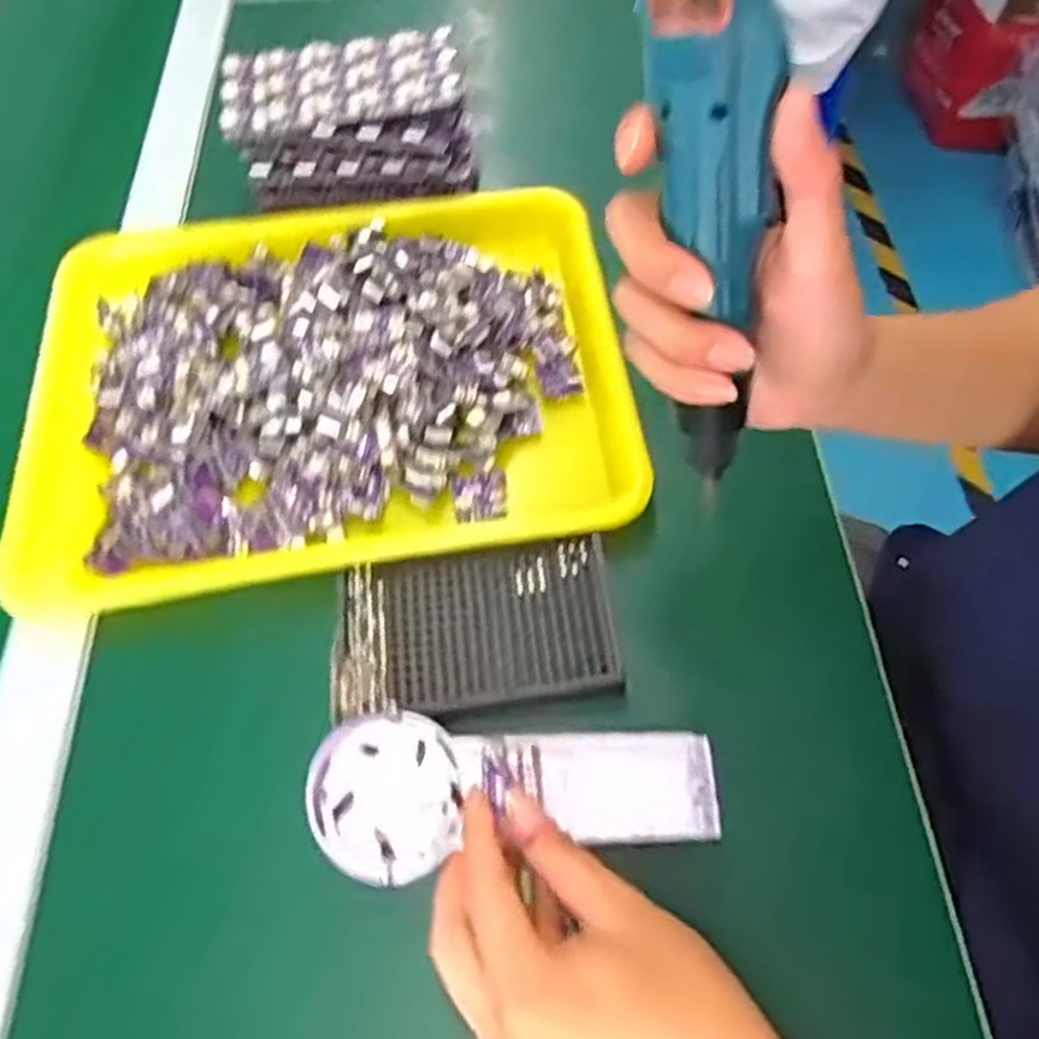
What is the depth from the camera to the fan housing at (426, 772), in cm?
37.0
